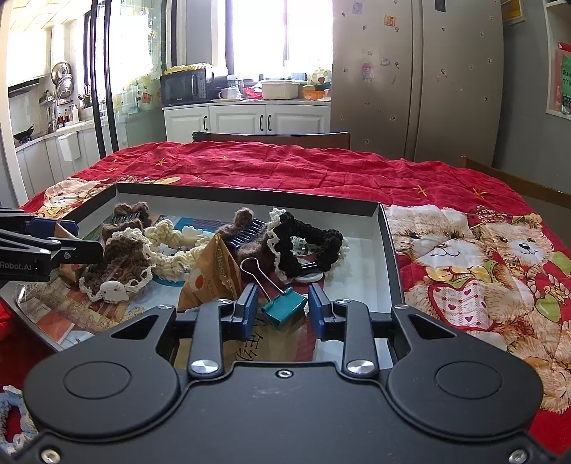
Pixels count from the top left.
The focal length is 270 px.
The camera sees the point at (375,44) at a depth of 99.3 centimetres.
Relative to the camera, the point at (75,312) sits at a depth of 15.2 centimetres.
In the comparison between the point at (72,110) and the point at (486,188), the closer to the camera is the point at (486,188).
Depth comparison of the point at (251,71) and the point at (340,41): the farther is the point at (251,71).
